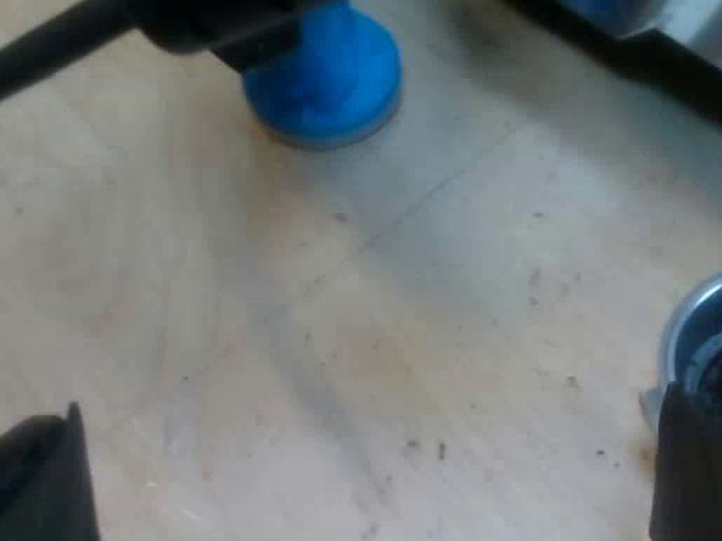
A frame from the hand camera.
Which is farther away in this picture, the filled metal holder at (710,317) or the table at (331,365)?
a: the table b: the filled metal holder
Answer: a
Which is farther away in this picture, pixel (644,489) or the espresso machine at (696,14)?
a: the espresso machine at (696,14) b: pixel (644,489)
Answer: a
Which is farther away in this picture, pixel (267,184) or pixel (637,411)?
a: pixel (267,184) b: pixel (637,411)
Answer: a
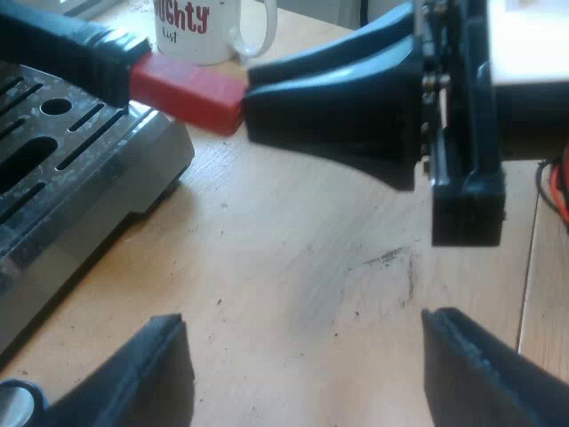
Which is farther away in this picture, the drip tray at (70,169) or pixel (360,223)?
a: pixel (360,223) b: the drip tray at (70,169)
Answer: a
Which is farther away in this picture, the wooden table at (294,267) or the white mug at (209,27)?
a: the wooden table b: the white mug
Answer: b
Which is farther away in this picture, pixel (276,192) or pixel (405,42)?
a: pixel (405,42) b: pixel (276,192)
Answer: b
